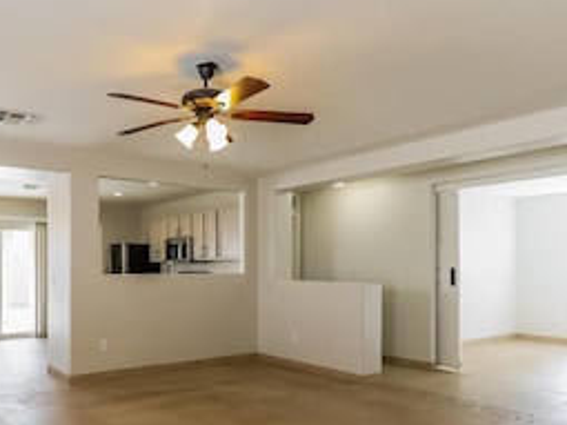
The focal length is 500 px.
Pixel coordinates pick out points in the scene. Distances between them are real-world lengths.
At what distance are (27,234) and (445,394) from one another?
7.45 metres

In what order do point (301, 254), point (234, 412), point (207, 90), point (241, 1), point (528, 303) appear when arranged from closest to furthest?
point (241, 1) → point (207, 90) → point (234, 412) → point (301, 254) → point (528, 303)

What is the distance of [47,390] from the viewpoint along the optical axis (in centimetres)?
487

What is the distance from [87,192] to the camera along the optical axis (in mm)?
5558

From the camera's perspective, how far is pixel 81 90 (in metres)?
3.64

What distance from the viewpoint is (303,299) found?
22.2 feet

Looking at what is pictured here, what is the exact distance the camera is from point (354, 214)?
7809mm

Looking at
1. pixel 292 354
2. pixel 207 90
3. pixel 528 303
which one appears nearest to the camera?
pixel 207 90

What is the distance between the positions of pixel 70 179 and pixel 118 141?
81 centimetres

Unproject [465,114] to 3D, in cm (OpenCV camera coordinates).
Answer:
(144, -76, 475)

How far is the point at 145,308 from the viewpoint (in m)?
6.00

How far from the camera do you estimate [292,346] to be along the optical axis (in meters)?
6.79

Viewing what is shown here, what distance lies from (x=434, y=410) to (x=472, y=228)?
5204 millimetres

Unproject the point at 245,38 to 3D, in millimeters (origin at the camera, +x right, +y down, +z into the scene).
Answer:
(-262, -940, 2987)

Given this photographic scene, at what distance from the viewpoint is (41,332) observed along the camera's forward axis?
8.70 meters

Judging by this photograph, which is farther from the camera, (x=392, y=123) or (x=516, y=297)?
(x=516, y=297)

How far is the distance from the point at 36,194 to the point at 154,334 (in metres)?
3.88

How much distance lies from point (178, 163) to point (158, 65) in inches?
123

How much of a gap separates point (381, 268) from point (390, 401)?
261cm

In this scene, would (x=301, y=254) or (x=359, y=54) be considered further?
(x=301, y=254)

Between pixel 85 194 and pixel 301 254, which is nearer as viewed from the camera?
pixel 85 194

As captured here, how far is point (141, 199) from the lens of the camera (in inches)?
375

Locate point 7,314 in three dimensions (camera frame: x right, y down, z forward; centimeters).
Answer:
(-511, 189, 833)
